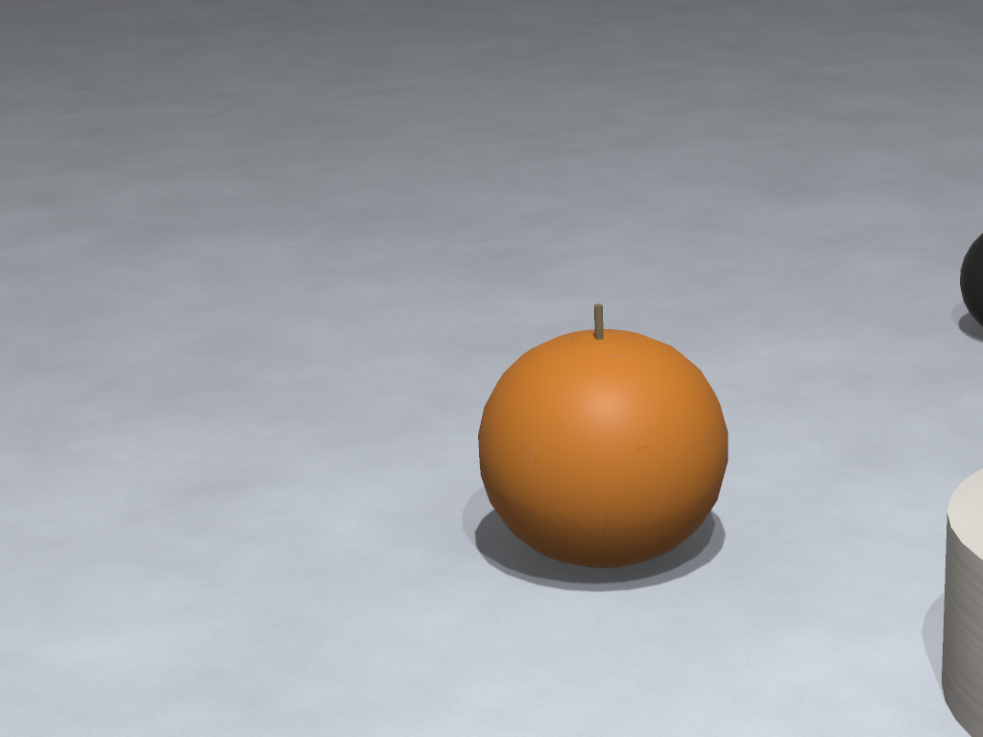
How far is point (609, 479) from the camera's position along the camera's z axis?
1.734ft

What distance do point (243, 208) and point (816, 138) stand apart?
341 millimetres

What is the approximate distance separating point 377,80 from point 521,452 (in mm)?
867

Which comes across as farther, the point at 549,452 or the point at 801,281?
the point at 801,281

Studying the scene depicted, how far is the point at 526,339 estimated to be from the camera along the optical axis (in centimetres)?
77.8

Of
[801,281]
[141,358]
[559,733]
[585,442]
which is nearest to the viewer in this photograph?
[559,733]

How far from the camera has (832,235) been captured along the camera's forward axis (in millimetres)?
908

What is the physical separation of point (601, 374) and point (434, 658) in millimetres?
92

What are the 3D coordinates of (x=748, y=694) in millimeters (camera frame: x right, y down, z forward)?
(66, 84, 489)

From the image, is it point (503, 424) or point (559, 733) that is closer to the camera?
point (559, 733)

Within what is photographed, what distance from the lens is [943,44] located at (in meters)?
1.397

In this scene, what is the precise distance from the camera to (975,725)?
46.1 centimetres

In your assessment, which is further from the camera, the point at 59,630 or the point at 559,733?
the point at 59,630

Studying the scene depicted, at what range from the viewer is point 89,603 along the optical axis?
55.9 centimetres

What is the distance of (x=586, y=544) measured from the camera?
1.772 ft

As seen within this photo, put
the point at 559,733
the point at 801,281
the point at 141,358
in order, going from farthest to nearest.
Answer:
the point at 801,281 → the point at 141,358 → the point at 559,733

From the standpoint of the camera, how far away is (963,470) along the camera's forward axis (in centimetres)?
62.4

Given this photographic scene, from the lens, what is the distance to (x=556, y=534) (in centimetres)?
54.0

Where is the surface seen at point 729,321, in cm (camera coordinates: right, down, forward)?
(9.8, -1.9, 78.7)

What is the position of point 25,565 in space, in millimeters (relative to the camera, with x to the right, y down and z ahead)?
(-144, 61, 587)

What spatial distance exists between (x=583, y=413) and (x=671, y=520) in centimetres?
4.1

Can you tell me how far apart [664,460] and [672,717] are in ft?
0.266

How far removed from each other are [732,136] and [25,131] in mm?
465
